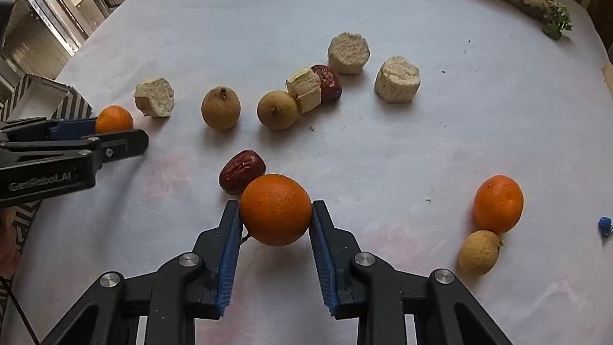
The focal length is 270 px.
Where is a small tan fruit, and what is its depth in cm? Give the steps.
Pixel: (276, 110)
Endpoints: (263, 96), (292, 124)
Size in pixels = √((292 − 263)² + (124 − 96)²) = 40 px
Physical size ≈ 2.4 cm
Depth = focal length × physical size ÷ size in pixels = 270 × 2.4 ÷ 40 = 16.2 cm
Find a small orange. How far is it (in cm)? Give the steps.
Pixel: (274, 204)
Endpoints: (240, 210), (311, 210)
Size in pixels = 311 − 240 = 71 px
Physical size ≈ 3.0 cm
Depth = focal length × physical size ÷ size in pixels = 270 × 3.0 ÷ 71 = 11.4 cm
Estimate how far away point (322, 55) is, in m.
0.197
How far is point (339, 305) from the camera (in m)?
0.062
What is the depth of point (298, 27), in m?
0.221
